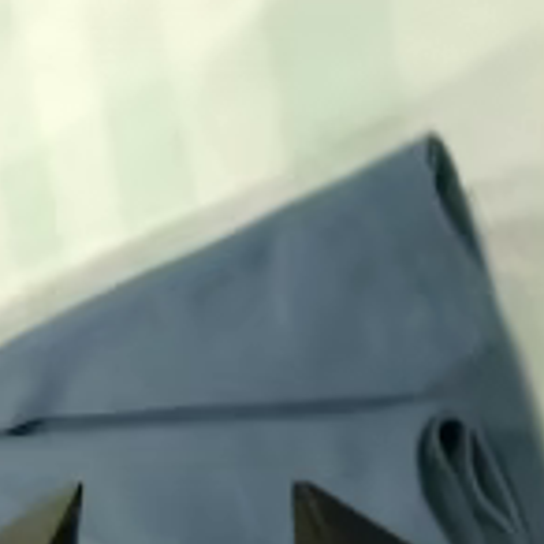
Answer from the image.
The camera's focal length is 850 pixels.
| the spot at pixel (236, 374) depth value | 25.1 cm. |
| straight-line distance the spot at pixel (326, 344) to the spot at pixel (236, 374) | 3.5 cm. |
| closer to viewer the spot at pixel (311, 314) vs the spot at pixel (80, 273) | The spot at pixel (311, 314). |
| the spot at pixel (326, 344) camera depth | 22.8 cm. |
